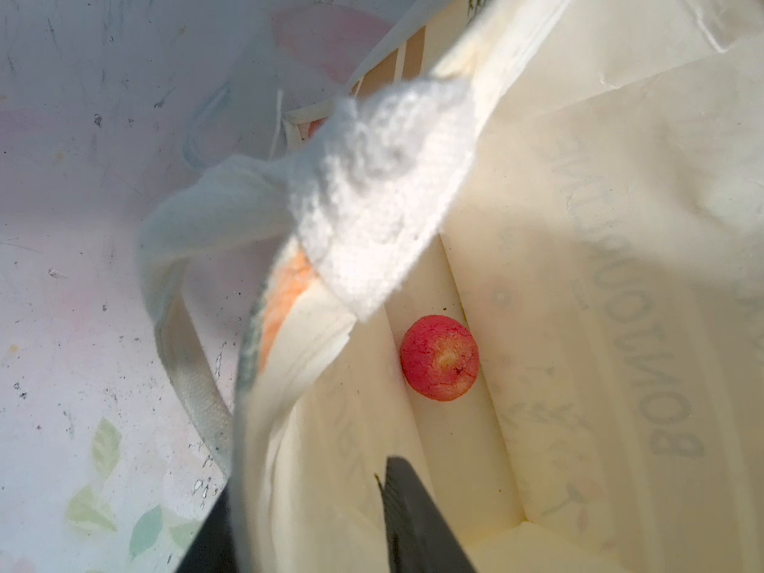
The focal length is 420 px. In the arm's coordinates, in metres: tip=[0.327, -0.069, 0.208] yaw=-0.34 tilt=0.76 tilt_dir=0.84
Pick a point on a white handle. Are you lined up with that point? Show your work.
White handle: pixel (382, 196)
Spot straight below the gripper: (221, 380)
Error right in the picture ≈ -0.008 m, after correcting for the viewing angle (in raw pixels, the point is right of the landing spot)
Error up in the picture ≈ 0.046 m
Picture right, in the arm's axes = (cos(yaw), sin(yaw)) = (cos(-0.34), sin(-0.34)) = (0.943, -0.333)
Picture up, in the arm's axes = (-sin(yaw), cos(yaw)) = (0.333, 0.943)
Move = error right × picture right + error up × picture up = -0.008 × (0.943, -0.333) + 0.046 × (0.333, 0.943) = (0.008, 0.046) m
Target = tip + move = (0.327, -0.069) + (0.008, 0.046) = (0.335, -0.023) m
Distance to move = √(0.008² + 0.046²) = 0.047 m
Lined up (within 0.02 m)? 0.047 ≥ 0.02, so no
